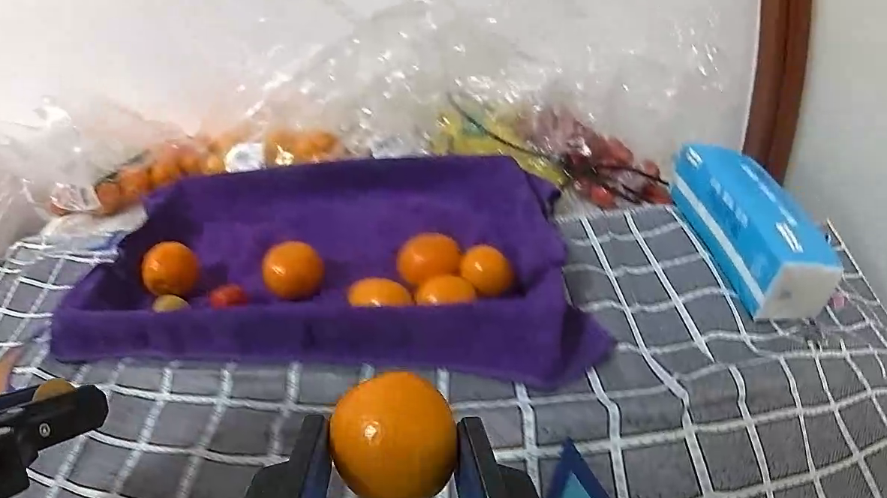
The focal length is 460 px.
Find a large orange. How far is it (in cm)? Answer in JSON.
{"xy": [393, 443], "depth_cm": 10.3}
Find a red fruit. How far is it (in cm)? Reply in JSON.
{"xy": [231, 294], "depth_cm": 29.3}
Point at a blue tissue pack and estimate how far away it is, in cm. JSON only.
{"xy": [777, 260], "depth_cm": 22.0}
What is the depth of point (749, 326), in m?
0.247
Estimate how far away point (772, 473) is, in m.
0.165
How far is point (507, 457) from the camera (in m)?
0.208
